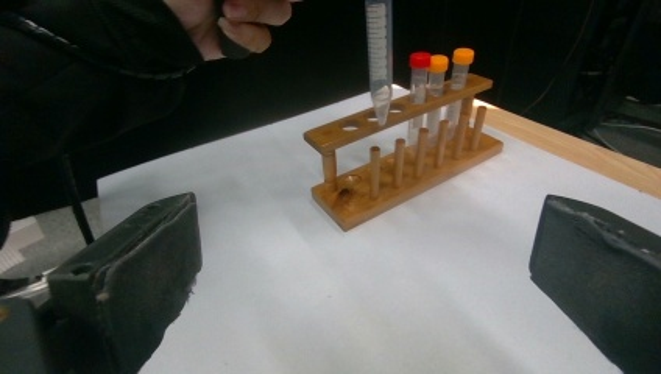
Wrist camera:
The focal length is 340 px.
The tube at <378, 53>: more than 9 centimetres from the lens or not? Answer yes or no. Yes.
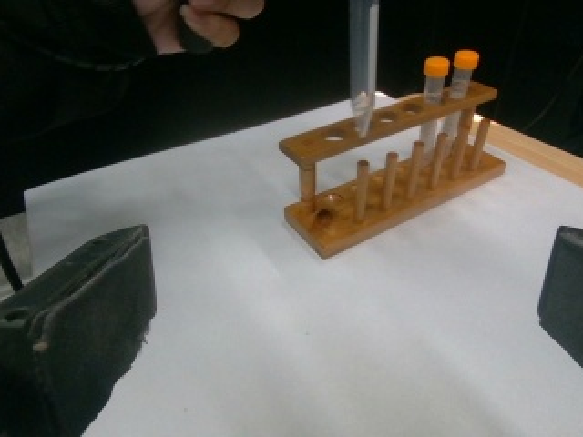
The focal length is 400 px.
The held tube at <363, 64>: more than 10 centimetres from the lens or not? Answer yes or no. Yes.
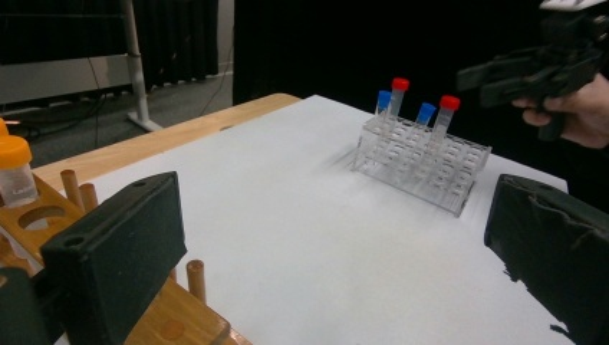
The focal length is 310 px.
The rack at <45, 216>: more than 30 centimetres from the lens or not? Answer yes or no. No.
